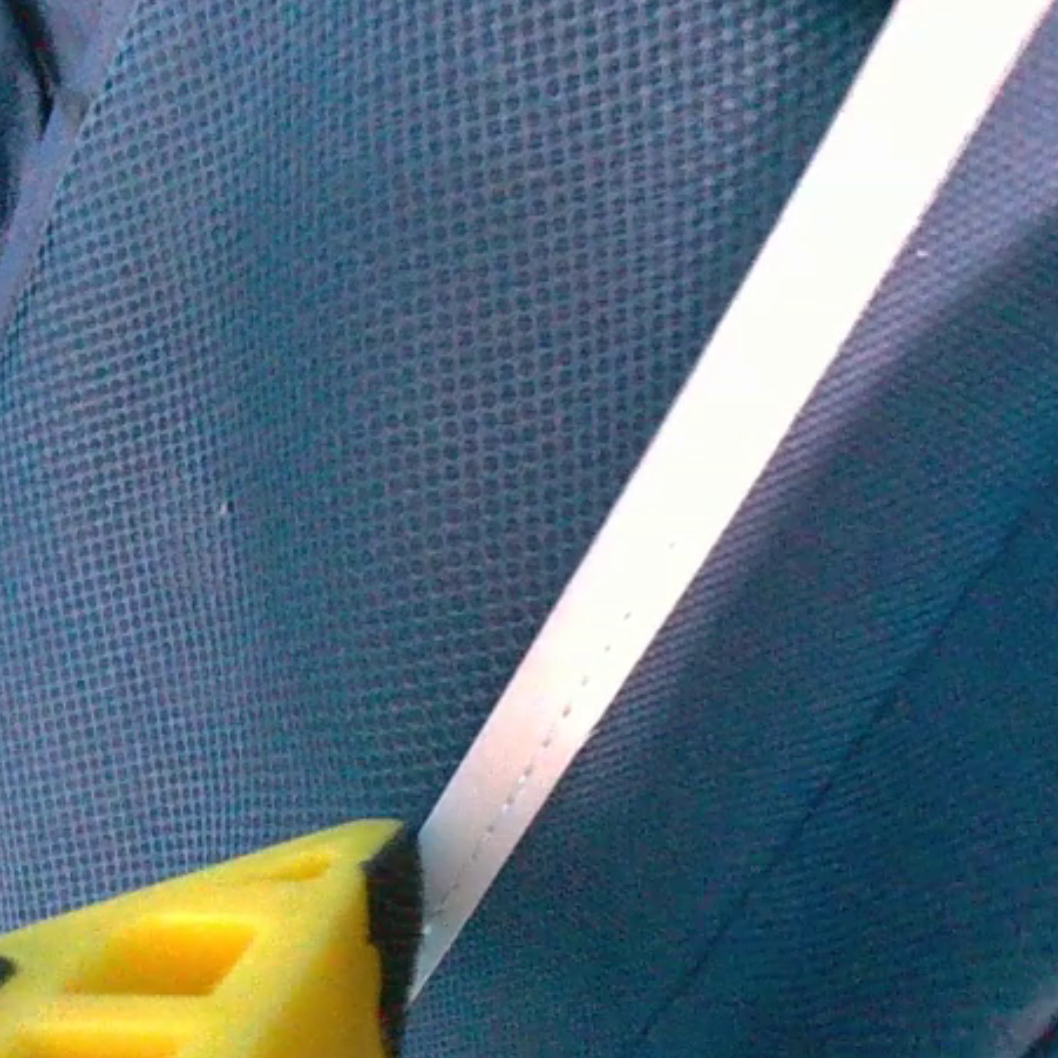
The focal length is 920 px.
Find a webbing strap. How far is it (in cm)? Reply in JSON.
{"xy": [812, 242], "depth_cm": 8.2}
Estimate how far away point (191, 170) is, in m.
0.107
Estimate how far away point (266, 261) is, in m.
0.106
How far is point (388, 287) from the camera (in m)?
0.098
